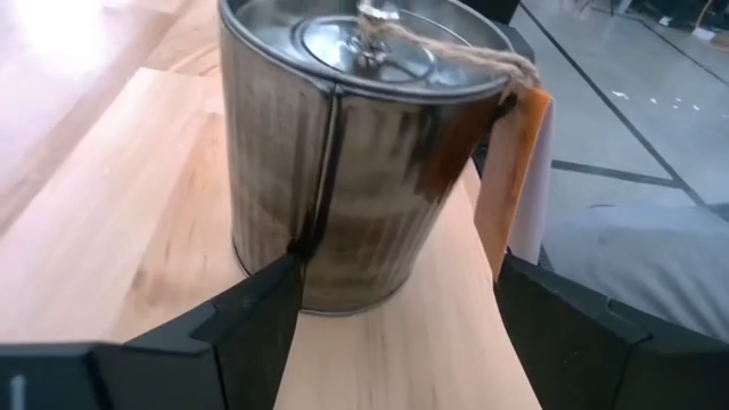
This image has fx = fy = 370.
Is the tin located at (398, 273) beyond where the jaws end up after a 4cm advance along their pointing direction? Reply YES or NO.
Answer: NO
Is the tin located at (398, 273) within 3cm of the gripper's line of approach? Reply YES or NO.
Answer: YES
